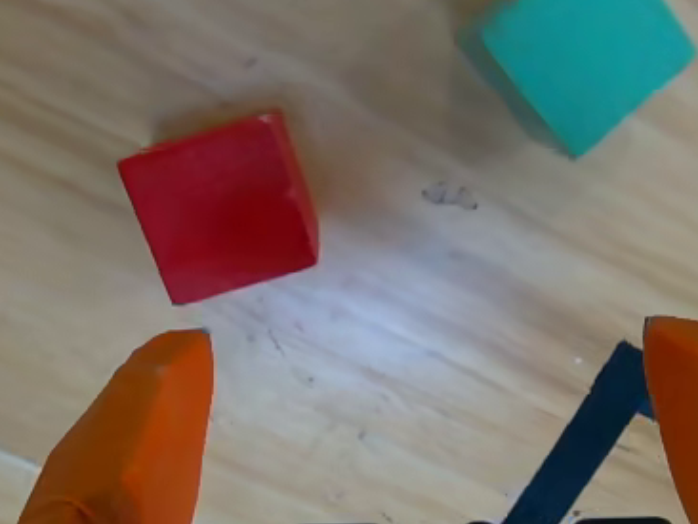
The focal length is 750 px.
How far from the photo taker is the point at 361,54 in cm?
22.3

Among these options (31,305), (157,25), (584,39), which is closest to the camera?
(584,39)

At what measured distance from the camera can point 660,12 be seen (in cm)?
18.2

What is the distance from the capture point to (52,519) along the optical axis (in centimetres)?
9.1

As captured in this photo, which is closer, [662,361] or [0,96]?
[662,361]

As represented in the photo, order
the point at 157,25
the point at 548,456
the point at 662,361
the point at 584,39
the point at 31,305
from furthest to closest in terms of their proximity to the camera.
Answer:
the point at 548,456, the point at 31,305, the point at 157,25, the point at 584,39, the point at 662,361

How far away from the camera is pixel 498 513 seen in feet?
0.88

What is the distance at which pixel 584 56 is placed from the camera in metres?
0.18

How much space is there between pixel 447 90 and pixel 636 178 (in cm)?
6.6

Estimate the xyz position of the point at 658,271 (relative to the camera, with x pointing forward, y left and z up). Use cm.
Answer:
(24.3, -10.2, -0.3)

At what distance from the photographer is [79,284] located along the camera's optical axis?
239 millimetres

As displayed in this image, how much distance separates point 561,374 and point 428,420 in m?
0.05

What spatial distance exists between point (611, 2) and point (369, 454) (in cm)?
16.1

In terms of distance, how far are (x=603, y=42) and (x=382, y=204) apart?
81 mm

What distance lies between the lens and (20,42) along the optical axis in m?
0.22

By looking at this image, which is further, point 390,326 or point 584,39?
point 390,326

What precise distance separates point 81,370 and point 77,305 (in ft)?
0.07

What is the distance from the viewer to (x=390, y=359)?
24.9 centimetres

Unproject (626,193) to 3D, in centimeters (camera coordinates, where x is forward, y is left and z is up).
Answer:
(23.6, -8.8, 2.2)

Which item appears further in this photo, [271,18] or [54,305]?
[54,305]

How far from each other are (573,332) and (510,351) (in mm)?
22

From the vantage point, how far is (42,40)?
21.9 cm

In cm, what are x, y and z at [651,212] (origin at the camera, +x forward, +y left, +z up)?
(23.8, -9.7, 1.6)
